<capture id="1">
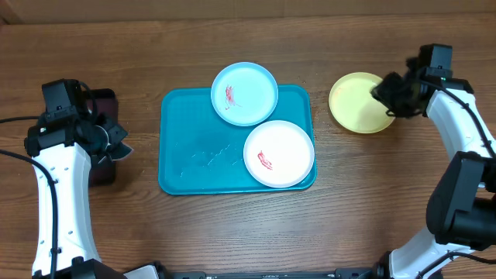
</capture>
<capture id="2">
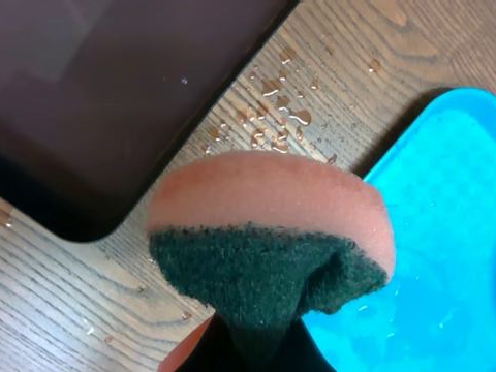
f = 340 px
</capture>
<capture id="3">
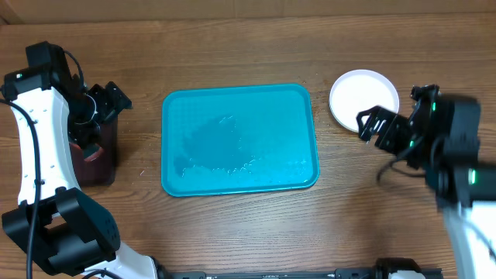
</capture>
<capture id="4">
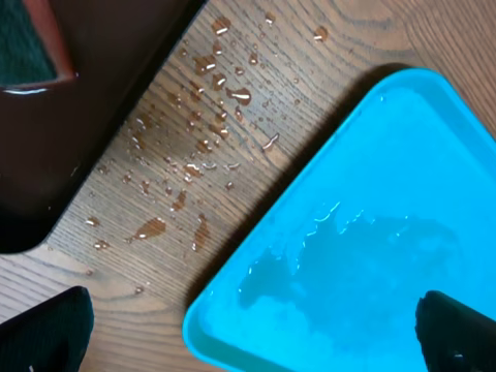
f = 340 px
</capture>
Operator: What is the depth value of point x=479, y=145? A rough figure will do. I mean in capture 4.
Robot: It's about 282 mm away.
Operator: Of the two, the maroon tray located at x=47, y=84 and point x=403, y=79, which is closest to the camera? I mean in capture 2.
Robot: The maroon tray located at x=47, y=84, I think.
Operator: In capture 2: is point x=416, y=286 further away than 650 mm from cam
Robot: No
